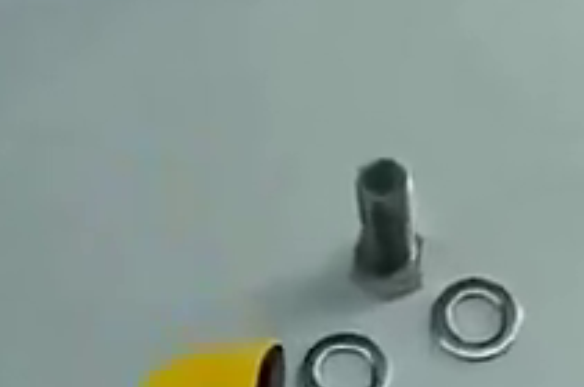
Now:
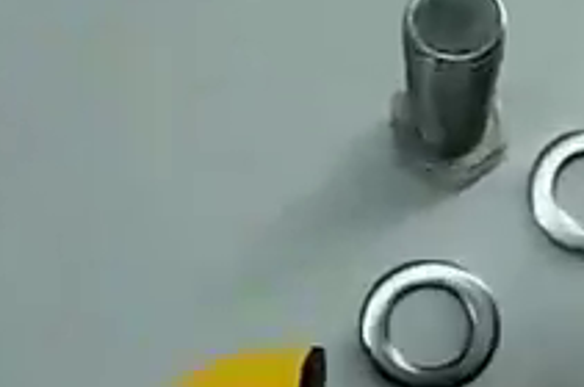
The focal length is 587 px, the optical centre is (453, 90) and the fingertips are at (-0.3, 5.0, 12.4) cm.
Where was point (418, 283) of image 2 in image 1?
[344, 348]
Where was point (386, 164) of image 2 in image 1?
[342, 273]
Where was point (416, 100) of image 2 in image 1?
[365, 232]
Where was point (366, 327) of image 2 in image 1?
[305, 368]
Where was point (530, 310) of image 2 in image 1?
[417, 384]
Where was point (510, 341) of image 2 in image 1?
out of view
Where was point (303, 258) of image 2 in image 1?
[261, 322]
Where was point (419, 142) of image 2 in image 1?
[363, 261]
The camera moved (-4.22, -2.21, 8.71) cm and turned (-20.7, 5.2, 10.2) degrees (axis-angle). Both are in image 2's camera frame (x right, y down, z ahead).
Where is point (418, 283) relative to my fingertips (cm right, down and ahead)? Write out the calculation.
In image 1: (344, 348)
Lens distortion: too large to triangulate
Depth by eye ≈ 15.0 cm
Right of the camera ≈ -1.0 cm
Down from the camera ≈ 5.1 cm
From the fingertips = (right, down, depth) − fingertips = (-1.0, 5.1, 15.0) − (-0.3, 5.0, 12.4) = (-0.7, 0.1, 2.6) cm
If I closed now, would that point be between the fingertips? no
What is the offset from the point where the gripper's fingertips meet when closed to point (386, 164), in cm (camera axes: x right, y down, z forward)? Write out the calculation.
In image 1: (342, 273)
Lens distortion: too large to triangulate
Depth by eye ≈ 16.3 cm
Right of the camera = (x − centre x) × depth / focal length = (386 − 453) × 16.3 / 587 = -1.9 cm
Down from the camera = (y − centre y) × depth / focal length = (164 − 90) × 16.3 / 587 = 2.1 cm
From the fingertips = (right, down, depth) − fingertips = (-1.9, 2.1, 16.3) − (-0.3, 5.0, 12.4) = (-1.6, -2.9, 3.9) cm
If I closed now, would that point be between the fingertips? no
